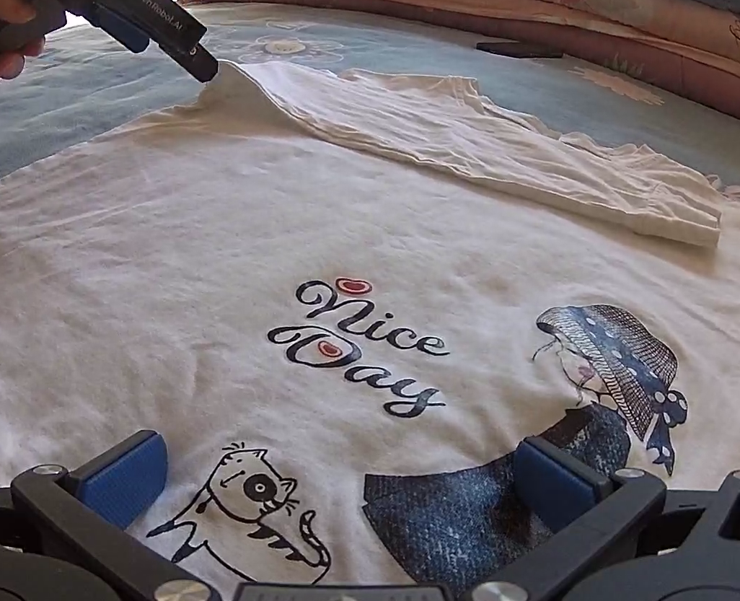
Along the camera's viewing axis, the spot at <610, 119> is fifty-one centimetres out.
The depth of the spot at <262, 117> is thirty-seven centimetres.
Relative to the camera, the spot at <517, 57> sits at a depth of seventy-six centimetres.
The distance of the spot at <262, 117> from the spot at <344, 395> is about twenty-six centimetres.
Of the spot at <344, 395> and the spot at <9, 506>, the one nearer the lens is the spot at <9, 506>.
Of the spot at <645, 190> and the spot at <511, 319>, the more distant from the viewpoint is the spot at <645, 190>.
